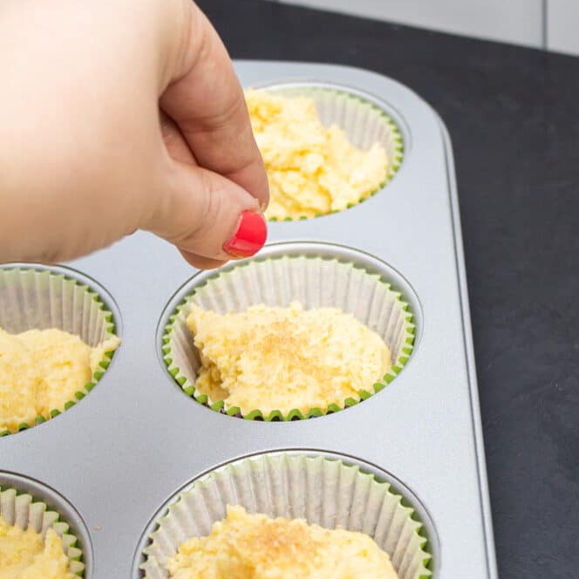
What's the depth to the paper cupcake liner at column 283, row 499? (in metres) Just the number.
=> 0.519
